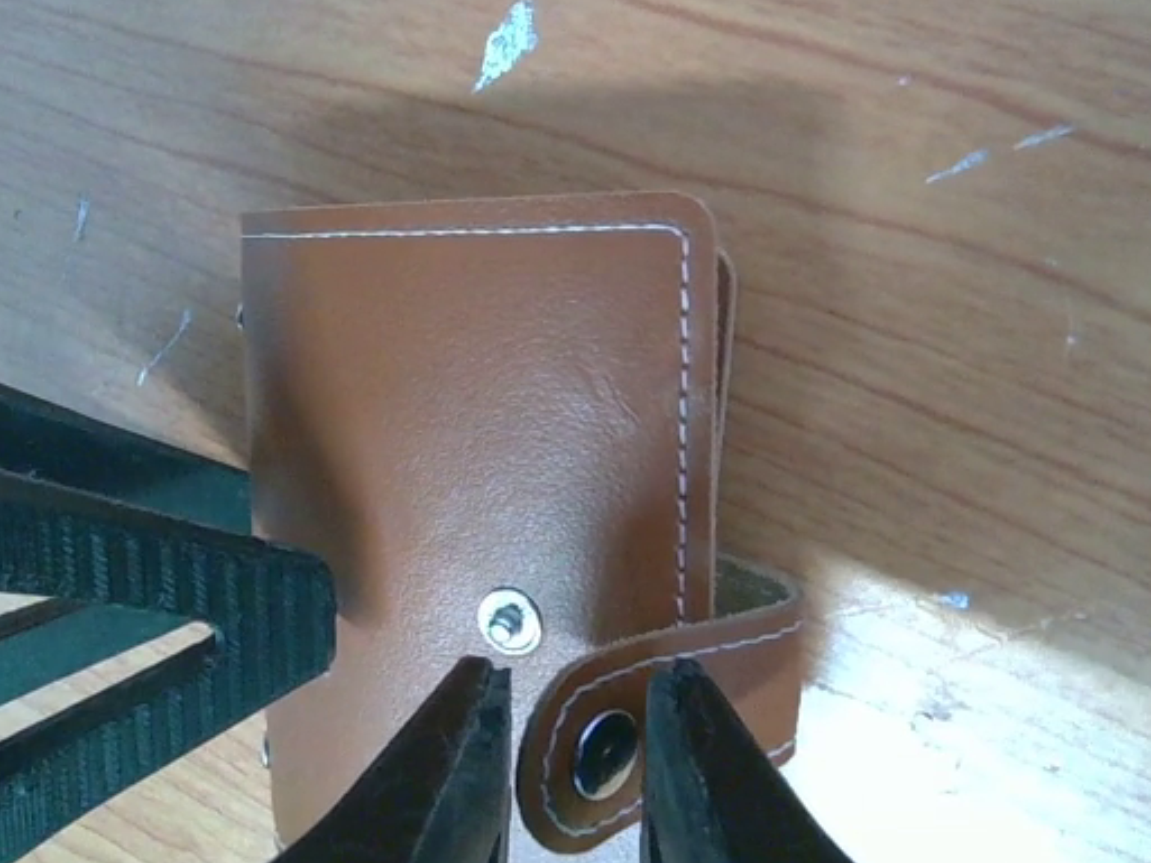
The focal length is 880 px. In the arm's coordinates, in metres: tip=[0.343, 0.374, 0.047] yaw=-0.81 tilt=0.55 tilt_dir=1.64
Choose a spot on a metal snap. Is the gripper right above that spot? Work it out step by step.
Metal snap: pixel (606, 747)
Where the gripper would land: (618, 662)
Gap right in the picture: about 0.012 m
Gap up in the picture: about 0.008 m, ignoring height (the point only appears below the landing spot because of the viewpoint)
Picture right, in the arm's axes = (cos(yaw), sin(yaw)) = (cos(-0.81), sin(-0.81)) = (0.689, -0.724)
Picture up, in the arm's axes = (-sin(yaw), cos(yaw)) = (0.724, 0.689)
Move = gap right * picture right + gap up * picture up = 0.012 * (0.689, -0.724) + 0.008 * (0.724, 0.689) = (0.014, -0.003) m
Target = tip + move = (0.343, 0.374) + (0.014, -0.003) = (0.357, 0.371) m
Length of the move = sqrt(0.014^2 + (-0.003)^2) = 0.014 m
Lined up (within 0.02 m)? 0.014 < 0.02, so yes
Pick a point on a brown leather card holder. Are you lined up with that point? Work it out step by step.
Brown leather card holder: pixel (487, 382)
Where the gripper would land: (618, 662)
Gap right in the picture: about -0.017 m
Gap up in the picture: about 0.033 m
Picture right, in the arm's axes = (cos(yaw), sin(yaw)) = (cos(-0.81), sin(-0.81)) = (0.689, -0.724)
Picture up, in the arm's axes = (-sin(yaw), cos(yaw)) = (0.724, 0.689)
Move = gap right * picture right + gap up * picture up = -0.017 * (0.689, -0.724) + 0.033 * (0.724, 0.689) = (0.012, 0.035) m
Target = tip + move = (0.343, 0.374) + (0.012, 0.035) = (0.355, 0.409) m
Length of the move = sqrt(0.012^2 + 0.035^2) = 0.037 m
Lined up (within 0.02 m)? 0.037 >= 0.02, so no
